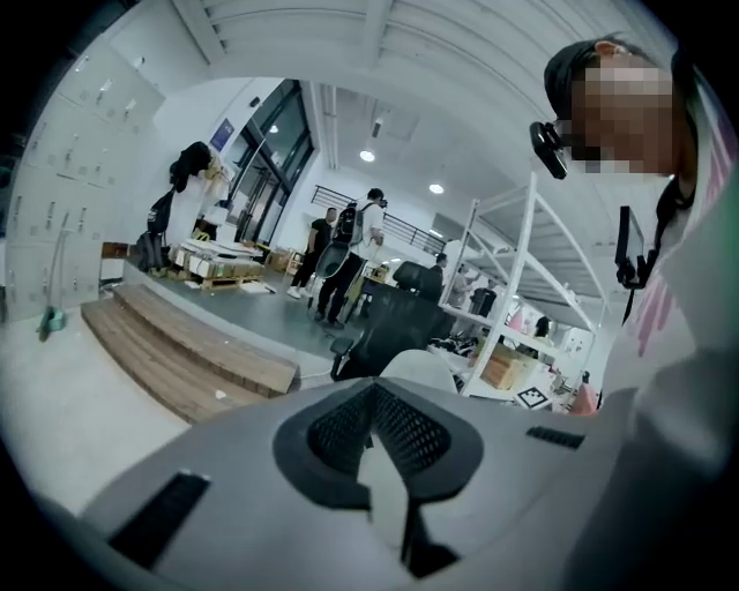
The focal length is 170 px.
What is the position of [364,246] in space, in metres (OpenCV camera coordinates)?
(-0.075, -0.531, 1.902)

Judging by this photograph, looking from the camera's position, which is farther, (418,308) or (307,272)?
(307,272)

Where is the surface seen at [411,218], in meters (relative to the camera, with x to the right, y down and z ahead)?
(1.566, -2.896, 6.282)

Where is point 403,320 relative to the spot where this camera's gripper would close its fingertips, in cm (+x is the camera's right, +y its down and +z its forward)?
(20.6, 12.2, 100.8)

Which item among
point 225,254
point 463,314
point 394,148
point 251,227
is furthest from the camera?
point 394,148

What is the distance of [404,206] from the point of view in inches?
244.58

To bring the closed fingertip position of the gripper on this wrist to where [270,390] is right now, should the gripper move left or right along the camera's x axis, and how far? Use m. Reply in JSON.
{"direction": "left", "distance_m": 0.605}

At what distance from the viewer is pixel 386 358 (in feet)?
3.564

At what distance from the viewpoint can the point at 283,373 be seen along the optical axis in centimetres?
103.6

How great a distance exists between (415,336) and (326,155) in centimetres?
725.7

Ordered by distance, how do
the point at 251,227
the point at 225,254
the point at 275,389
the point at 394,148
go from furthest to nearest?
the point at 394,148, the point at 251,227, the point at 225,254, the point at 275,389

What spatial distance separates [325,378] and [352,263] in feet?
4.221

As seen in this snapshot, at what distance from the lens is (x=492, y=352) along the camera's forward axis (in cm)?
93.2

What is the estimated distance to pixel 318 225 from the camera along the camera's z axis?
2740 mm

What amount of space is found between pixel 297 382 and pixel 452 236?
7.119m

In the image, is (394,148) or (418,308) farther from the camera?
(394,148)

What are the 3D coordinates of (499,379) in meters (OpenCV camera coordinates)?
(0.765, 0.512, 0.831)

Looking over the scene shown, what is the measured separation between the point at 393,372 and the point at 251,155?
450.8 centimetres

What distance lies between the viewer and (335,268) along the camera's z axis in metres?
1.807

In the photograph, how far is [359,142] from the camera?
4.550 meters

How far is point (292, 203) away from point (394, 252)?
154.79 inches

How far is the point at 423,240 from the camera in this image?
20.901 ft

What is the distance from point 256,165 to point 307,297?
330.2 centimetres

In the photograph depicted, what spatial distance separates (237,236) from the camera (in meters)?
3.357

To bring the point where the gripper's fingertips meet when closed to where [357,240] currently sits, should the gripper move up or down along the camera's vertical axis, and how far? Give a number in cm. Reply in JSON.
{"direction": "up", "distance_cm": 63.4}

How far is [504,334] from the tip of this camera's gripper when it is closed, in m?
0.945

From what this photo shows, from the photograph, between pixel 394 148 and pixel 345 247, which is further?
pixel 394 148
